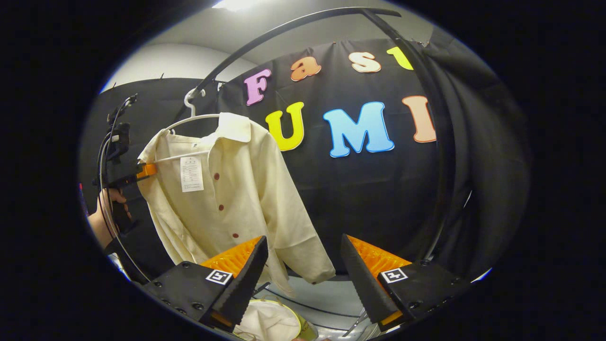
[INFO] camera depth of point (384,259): 3.4 inches
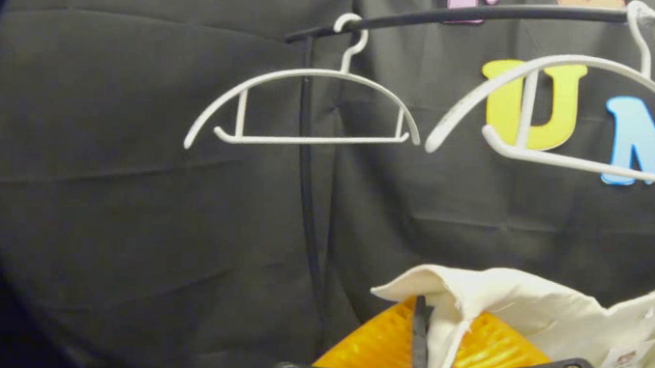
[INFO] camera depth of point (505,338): 3.6 inches
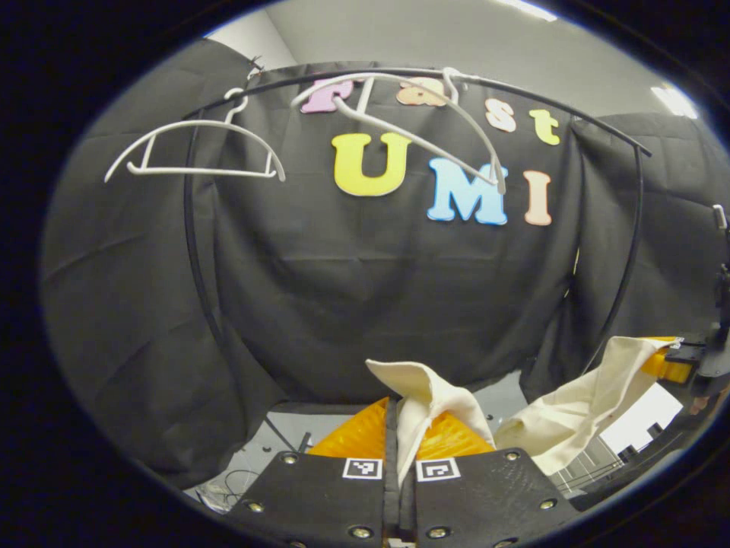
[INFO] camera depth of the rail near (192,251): 15.5 inches
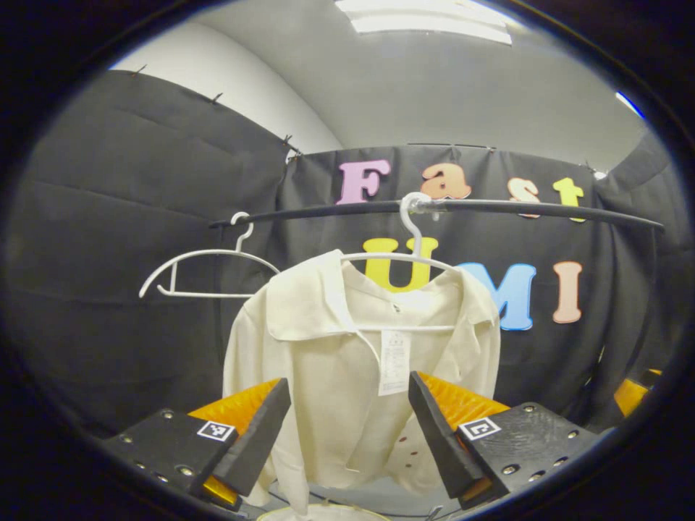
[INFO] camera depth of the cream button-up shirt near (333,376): 8.9 inches
